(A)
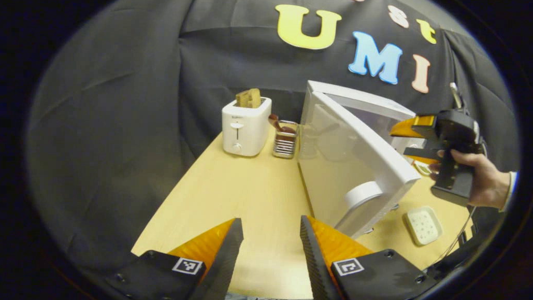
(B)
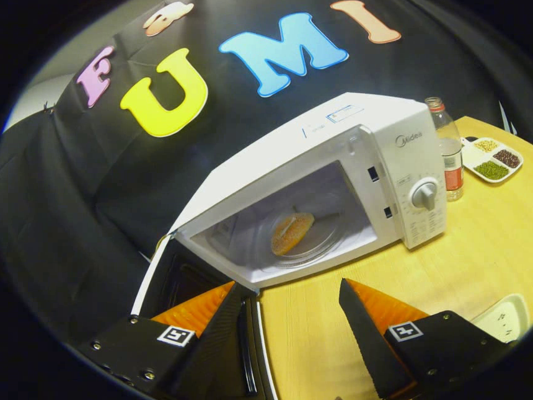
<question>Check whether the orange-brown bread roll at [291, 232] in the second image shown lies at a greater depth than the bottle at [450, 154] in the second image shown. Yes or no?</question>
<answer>Yes.</answer>
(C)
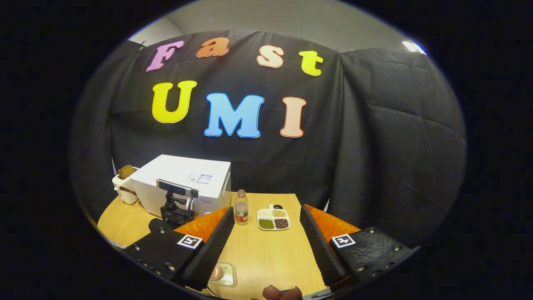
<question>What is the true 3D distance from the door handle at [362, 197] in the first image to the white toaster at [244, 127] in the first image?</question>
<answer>~406 mm</answer>
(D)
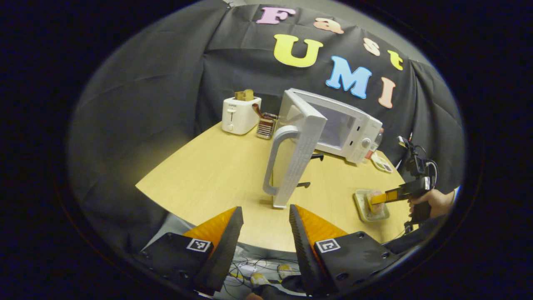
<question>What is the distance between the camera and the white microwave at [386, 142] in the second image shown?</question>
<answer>Estimated at 165 mm.</answer>
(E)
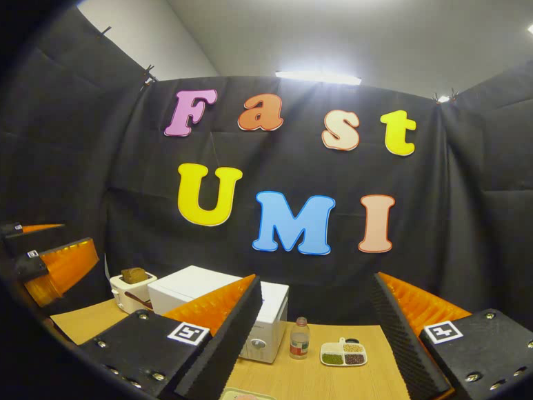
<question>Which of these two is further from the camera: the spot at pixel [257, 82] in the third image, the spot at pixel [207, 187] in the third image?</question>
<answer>The spot at pixel [257, 82] in the third image.</answer>
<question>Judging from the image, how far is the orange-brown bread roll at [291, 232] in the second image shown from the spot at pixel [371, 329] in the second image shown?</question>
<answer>About 363 mm apart.</answer>
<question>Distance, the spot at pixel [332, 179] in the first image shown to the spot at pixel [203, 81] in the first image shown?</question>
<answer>Estimated: 800 mm.</answer>
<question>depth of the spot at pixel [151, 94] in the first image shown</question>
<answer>548 mm or so.</answer>
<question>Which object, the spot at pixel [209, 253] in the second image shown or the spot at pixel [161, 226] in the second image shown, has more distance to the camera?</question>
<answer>I think the spot at pixel [161, 226] in the second image shown.</answer>
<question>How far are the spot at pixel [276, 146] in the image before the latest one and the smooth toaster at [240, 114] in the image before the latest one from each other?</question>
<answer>Close to 397 mm.</answer>
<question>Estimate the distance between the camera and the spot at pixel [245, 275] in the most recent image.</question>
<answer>It's 919 mm away.</answer>
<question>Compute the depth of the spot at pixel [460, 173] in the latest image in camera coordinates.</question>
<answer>Roughly 689 mm.</answer>
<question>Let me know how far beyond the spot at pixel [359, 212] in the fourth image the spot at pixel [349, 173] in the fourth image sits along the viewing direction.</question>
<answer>Around 181 mm deeper.</answer>
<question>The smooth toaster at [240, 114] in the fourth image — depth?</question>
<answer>It's about 545 mm away.</answer>
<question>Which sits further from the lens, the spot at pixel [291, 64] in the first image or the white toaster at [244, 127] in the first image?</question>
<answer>The spot at pixel [291, 64] in the first image is more distant.</answer>
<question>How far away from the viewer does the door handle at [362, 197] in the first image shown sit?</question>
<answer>Maybe 155 mm.</answer>
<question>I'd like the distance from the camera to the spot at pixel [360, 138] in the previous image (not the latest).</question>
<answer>476 mm, roughly.</answer>
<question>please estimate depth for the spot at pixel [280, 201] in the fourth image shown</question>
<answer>About 293 mm.</answer>
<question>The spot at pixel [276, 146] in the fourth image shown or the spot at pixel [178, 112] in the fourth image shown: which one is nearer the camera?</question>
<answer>The nearer one is the spot at pixel [276, 146] in the fourth image shown.</answer>
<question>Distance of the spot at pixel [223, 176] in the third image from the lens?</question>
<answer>I'd estimate 488 mm.</answer>
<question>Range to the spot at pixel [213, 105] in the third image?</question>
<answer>That's 664 mm.</answer>
